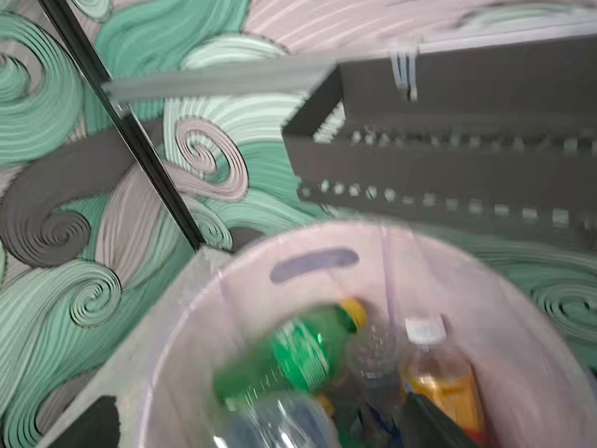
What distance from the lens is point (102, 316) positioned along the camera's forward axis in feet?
2.17

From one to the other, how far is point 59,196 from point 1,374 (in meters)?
0.31

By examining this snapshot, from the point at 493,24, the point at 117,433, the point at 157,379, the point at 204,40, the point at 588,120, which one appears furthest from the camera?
the point at 204,40

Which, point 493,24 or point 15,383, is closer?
point 493,24

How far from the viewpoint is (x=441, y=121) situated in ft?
1.00

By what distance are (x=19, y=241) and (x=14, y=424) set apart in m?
0.33

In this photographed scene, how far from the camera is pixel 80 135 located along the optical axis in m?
0.57

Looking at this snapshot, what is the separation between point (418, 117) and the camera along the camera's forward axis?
12.35 inches

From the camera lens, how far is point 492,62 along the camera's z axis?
0.864 feet

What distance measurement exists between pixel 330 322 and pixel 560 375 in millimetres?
182

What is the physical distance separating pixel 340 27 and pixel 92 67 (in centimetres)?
47.2

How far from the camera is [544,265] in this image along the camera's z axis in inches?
16.38

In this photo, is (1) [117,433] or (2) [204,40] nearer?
(1) [117,433]

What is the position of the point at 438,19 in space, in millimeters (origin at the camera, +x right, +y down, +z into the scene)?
(115, -161, 294)

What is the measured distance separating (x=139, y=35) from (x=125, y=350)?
1.810 ft

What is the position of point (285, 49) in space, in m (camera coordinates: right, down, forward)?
(-0.018, -0.187, 0.378)

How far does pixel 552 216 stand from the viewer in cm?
19.0

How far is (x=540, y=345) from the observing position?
0.672ft

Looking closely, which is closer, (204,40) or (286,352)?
(286,352)

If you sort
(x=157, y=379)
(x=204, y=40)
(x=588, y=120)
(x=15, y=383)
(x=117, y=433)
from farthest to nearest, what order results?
1. (x=15, y=383)
2. (x=204, y=40)
3. (x=588, y=120)
4. (x=157, y=379)
5. (x=117, y=433)

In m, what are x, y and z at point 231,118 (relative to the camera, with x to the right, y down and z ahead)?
(-0.106, -0.154, 0.503)

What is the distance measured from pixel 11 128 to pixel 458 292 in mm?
651

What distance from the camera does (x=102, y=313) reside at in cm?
65.9
